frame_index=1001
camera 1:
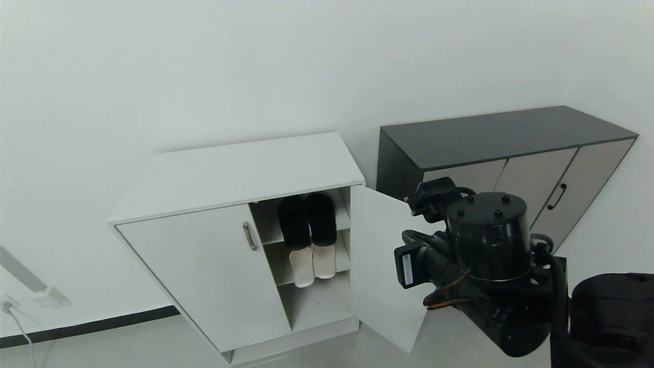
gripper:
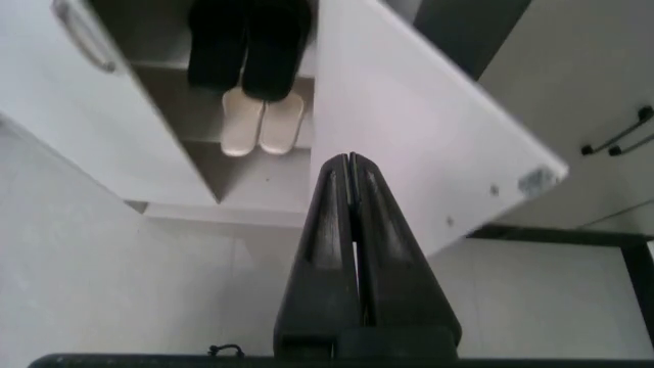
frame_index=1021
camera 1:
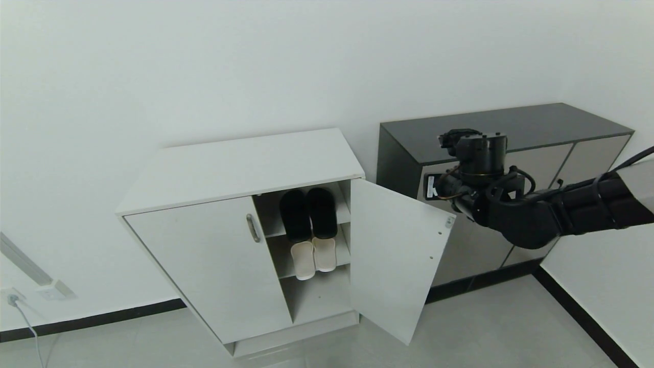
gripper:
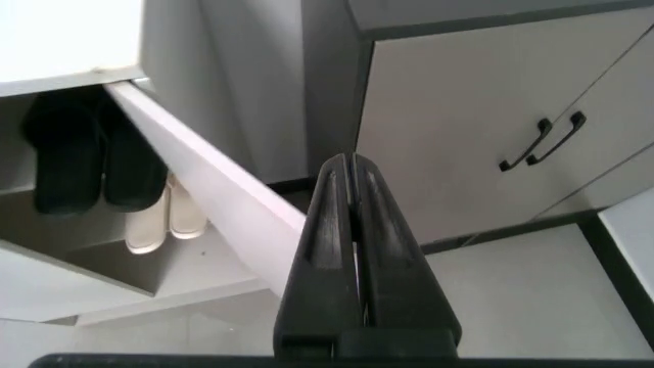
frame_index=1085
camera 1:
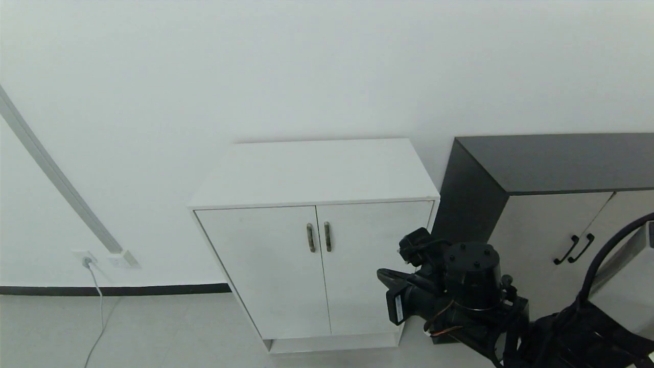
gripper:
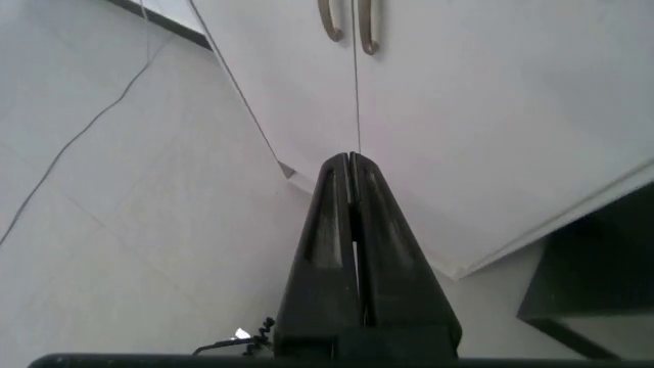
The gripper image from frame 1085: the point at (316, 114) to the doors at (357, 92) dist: 13 centimetres
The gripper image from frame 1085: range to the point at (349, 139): 55 centimetres
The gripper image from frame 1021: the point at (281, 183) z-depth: 115 centimetres
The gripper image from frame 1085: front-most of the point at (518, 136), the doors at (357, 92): the point at (518, 136)
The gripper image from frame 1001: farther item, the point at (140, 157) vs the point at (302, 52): the point at (140, 157)
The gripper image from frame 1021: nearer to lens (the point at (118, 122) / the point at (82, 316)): the point at (118, 122)
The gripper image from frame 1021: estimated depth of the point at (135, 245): 65 centimetres
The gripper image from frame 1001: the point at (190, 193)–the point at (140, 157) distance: 20 centimetres
